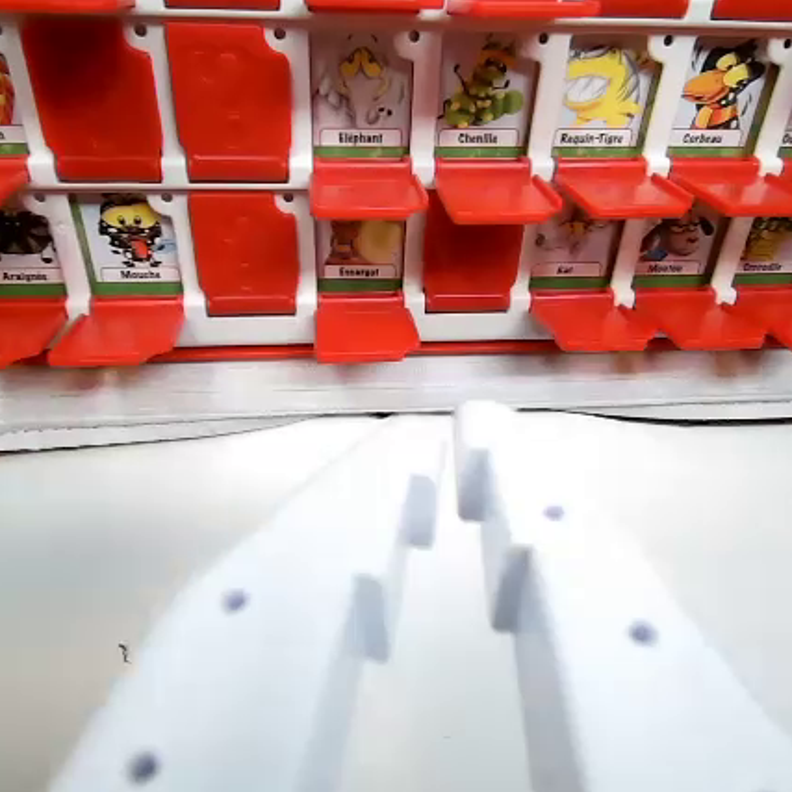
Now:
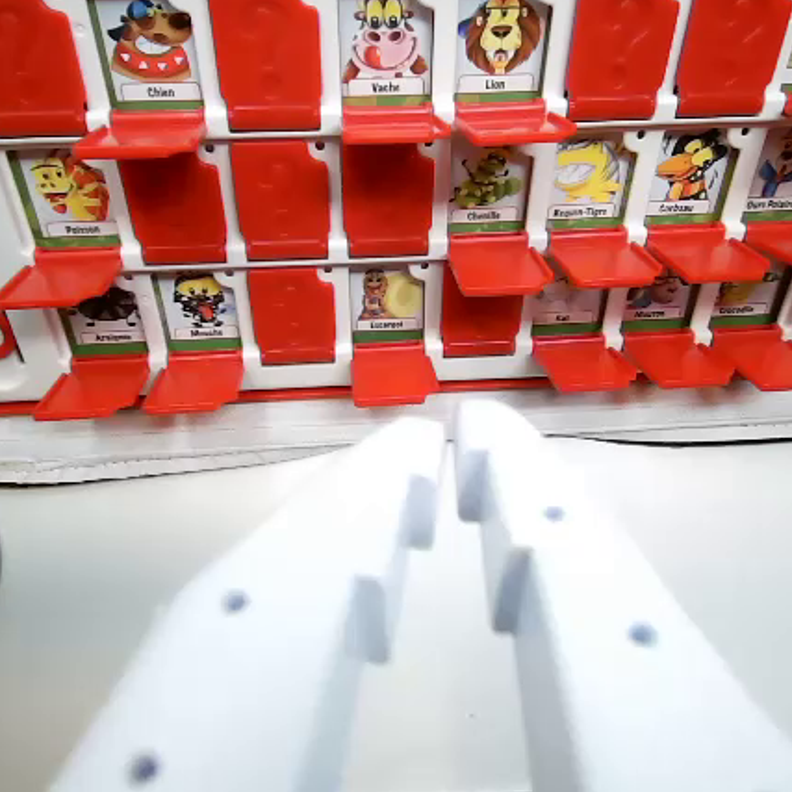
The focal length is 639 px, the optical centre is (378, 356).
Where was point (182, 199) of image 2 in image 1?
[106, 96]
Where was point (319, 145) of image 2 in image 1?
[279, 33]
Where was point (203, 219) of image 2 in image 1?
[132, 124]
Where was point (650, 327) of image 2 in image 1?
[665, 283]
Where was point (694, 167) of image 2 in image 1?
[726, 88]
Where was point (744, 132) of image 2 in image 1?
[787, 45]
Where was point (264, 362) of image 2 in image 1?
[209, 312]
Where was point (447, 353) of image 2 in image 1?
[431, 307]
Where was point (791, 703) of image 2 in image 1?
out of view
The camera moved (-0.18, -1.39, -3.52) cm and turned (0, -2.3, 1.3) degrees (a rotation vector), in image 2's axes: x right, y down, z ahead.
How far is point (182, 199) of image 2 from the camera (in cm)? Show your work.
In image 1: (106, 96)
Lens distortion: small
With the camera's turn undone = (106, 96) rotated by (0, 2.3, -1.3) degrees = (130, 106)
Parallax in y = 106 − 199 = -93 px
Pixels from centre = 106 − 356 = -250 px
Depth = (focal length × move down − pixels from centre × move ahead) ÷ parallax = (639 × (-1.39) − (-250) × (-3.52)) ÷ (-93) = (-888.21 − 880) ÷ (-93) = -1768.21 ÷ (-93) = 19.0 cm
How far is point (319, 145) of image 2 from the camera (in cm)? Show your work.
In image 1: (279, 33)
Lens distortion: small
With the camera's turn undone = (279, 33) rotated by (0, 2.3, -1.3) degrees = (298, 37)
Parallax in y = 37 − 145 = -108 px
Pixels from centre = 37 − 356 = -319 px
Depth = (focal length × move down − pixels from centre × move ahead) ÷ parallax = (639 × (-1.39) − (-319) × (-3.52)) ÷ (-108) = (-888.21 − 1122.88) ÷ (-108) = -2011.09 ÷ (-108) = 18.6 cm
